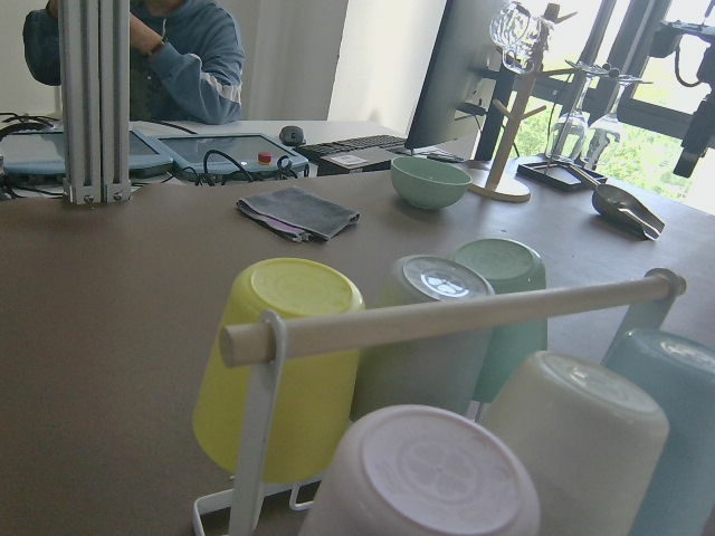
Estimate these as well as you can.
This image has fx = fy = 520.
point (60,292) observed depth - 17.7 in
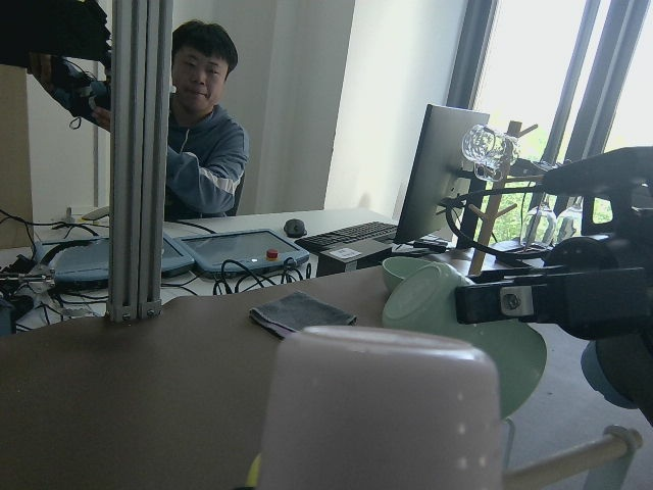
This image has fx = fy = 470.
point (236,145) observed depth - 64.0 in
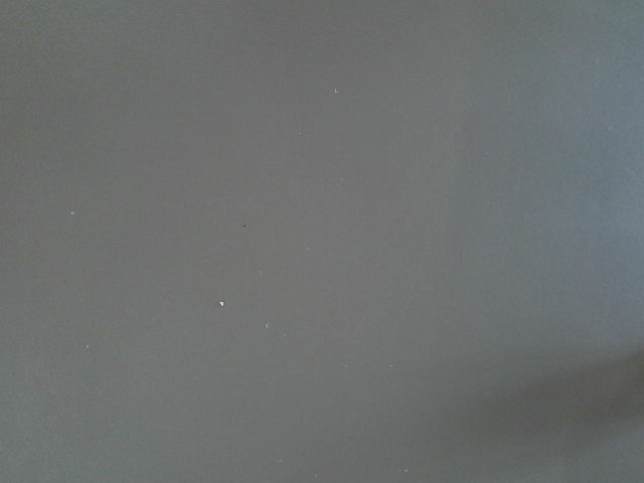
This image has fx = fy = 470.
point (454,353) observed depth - 14.5 in
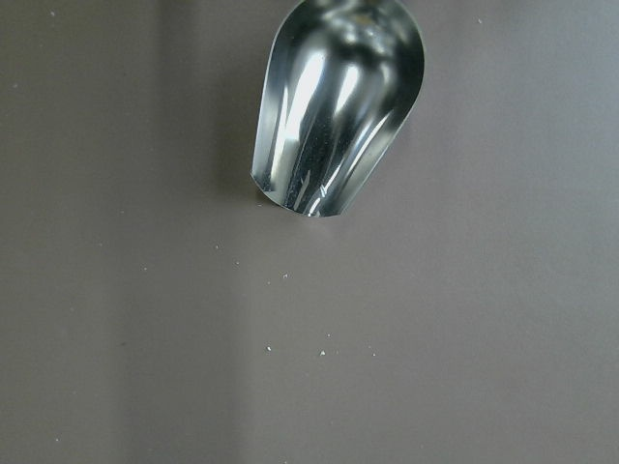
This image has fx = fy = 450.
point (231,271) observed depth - 12.7 in
